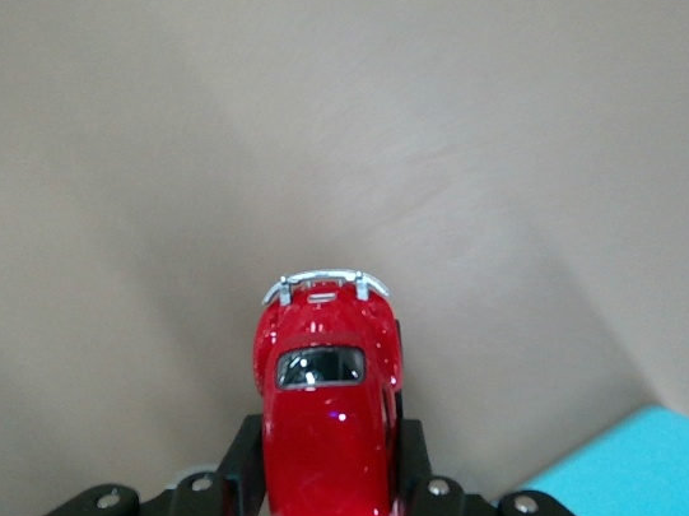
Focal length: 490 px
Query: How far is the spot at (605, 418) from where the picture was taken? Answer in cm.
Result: 25.0 cm.
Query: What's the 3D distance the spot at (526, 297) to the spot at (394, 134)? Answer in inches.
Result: 4.2 in.
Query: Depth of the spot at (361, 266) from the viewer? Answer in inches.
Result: 9.9 in.
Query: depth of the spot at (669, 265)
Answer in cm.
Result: 24.5 cm.
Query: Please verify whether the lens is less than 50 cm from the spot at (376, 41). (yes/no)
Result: Yes.
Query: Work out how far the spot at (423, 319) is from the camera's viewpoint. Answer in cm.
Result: 25.1 cm.
